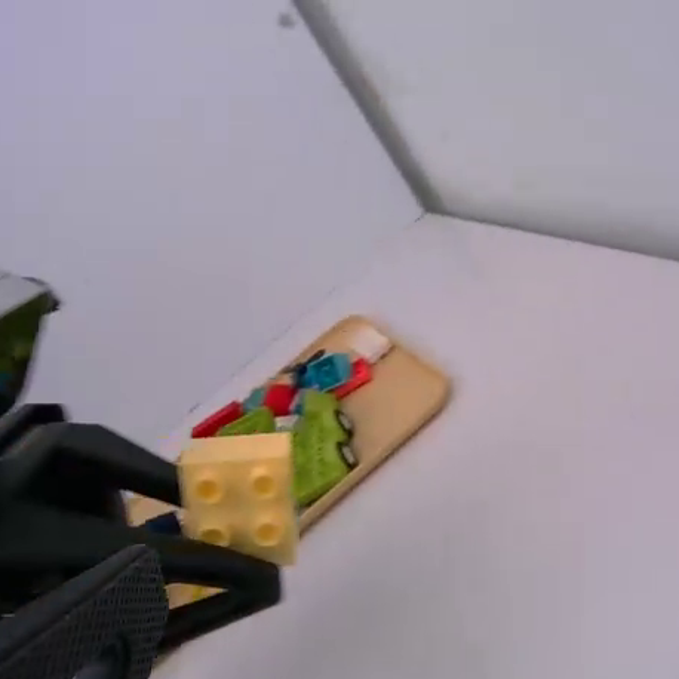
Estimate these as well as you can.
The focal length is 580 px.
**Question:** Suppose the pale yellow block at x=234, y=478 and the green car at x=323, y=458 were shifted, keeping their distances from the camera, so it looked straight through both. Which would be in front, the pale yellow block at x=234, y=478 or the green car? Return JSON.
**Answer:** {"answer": "the pale yellow block"}

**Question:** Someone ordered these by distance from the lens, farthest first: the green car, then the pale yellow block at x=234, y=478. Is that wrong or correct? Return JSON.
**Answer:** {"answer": "correct"}

